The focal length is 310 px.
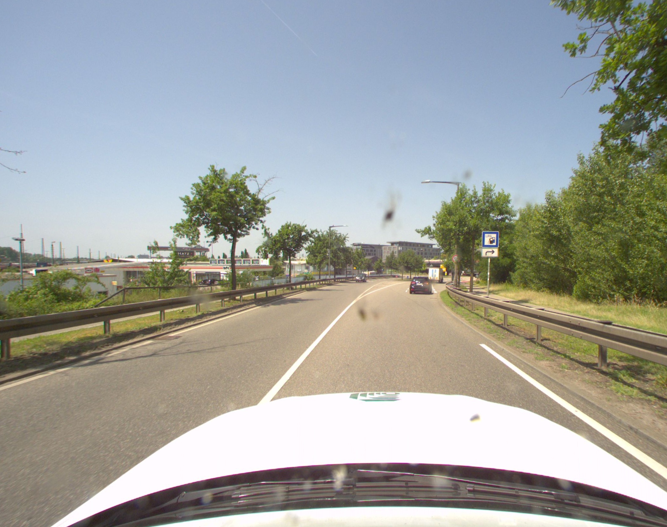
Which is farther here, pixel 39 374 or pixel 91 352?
pixel 91 352

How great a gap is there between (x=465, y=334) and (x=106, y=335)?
8.56 meters

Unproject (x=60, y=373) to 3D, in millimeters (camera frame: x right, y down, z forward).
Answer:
(-4275, 1728, 5405)

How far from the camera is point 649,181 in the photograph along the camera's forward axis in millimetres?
11068

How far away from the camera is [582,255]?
12.6 meters

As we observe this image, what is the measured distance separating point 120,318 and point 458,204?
1391 cm

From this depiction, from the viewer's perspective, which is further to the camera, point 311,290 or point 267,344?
point 311,290

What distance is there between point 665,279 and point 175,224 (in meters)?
20.8

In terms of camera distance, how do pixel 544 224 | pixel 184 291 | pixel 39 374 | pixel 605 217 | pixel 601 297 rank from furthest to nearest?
1. pixel 184 291
2. pixel 544 224
3. pixel 605 217
4. pixel 601 297
5. pixel 39 374

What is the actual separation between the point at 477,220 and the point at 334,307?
7968mm

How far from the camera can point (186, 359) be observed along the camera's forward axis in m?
5.99

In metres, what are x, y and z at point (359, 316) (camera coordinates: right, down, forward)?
(1.01, 1.97, 11.51)

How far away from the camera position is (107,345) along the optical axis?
22.7ft

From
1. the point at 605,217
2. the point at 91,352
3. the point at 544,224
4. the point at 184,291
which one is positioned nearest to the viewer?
the point at 91,352

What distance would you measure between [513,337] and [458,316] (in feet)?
12.4

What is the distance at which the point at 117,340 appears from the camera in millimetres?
7309

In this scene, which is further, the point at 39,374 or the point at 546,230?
the point at 546,230

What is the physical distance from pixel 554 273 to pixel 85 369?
20902mm

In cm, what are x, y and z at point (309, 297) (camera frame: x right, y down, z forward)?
(-149, 228, 2110)

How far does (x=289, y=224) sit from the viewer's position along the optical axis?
2886cm

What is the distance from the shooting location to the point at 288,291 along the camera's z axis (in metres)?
26.2

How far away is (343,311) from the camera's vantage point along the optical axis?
13.0 metres

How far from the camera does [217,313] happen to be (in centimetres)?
1189
